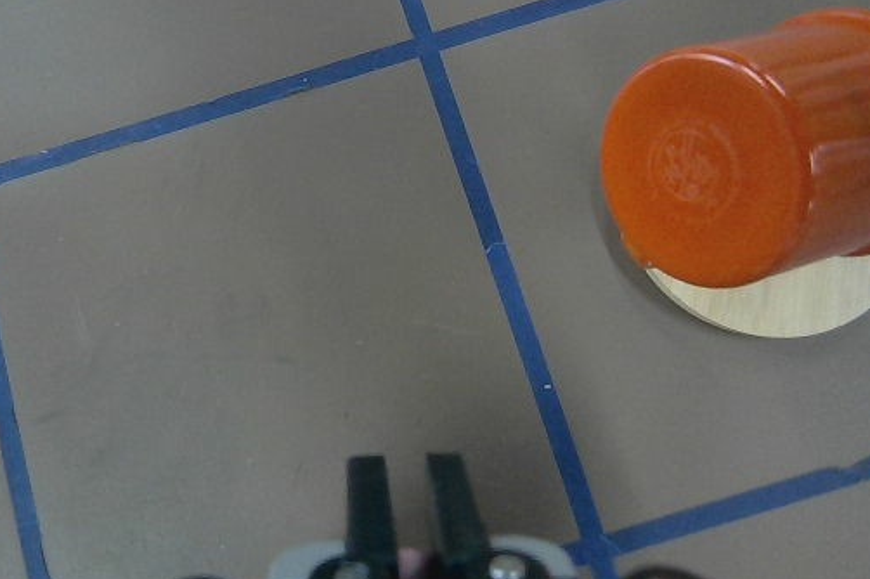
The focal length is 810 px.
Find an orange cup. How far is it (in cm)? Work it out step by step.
Position in the image: (758, 172)
Edge pixels: (732, 40), (791, 267)
Size in pixels = √((791 - 732)² + (267 - 40)²) = 235 px
Actual size ≈ 6.0 cm
Distance = focal length · actual size / size in pixels = 810 · 6.0 / 235 = 20.7 cm
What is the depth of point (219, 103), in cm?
39.0
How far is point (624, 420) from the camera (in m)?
0.352
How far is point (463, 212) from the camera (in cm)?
37.3
